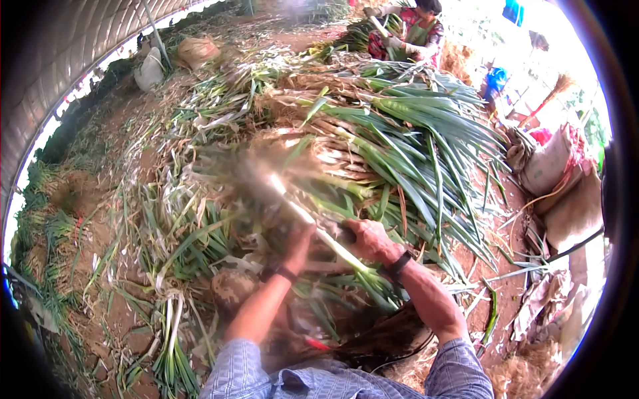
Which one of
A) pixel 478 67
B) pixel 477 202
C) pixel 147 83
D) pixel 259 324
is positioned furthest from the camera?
pixel 147 83

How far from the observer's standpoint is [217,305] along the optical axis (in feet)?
1.266

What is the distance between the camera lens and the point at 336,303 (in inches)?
30.78

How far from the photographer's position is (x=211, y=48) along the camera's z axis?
189.4cm

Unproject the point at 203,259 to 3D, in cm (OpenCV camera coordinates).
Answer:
(-44.2, 29.2, 76.7)

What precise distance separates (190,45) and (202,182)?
78.57 inches

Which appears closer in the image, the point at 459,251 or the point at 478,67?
the point at 459,251

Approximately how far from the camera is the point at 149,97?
1.859 meters

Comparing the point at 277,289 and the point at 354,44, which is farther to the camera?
the point at 354,44

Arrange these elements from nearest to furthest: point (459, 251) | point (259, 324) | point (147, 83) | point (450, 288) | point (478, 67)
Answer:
point (259, 324), point (450, 288), point (459, 251), point (478, 67), point (147, 83)

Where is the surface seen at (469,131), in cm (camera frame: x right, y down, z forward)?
(55.4, -20.4, 50.6)

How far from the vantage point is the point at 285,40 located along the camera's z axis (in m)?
2.275

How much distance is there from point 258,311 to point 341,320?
1.827ft

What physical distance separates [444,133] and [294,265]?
2.193 feet

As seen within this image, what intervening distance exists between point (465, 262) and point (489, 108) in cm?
157.6

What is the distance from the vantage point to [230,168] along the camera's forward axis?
1.098m

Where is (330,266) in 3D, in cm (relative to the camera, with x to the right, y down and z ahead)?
(7.3, 22.5, 58.7)

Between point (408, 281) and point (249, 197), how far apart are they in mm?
761

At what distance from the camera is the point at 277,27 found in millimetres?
2666

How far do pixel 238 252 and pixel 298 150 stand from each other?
0.501 m

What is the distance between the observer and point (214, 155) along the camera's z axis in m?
1.152

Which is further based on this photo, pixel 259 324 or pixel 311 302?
pixel 311 302

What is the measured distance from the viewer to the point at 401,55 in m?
1.111
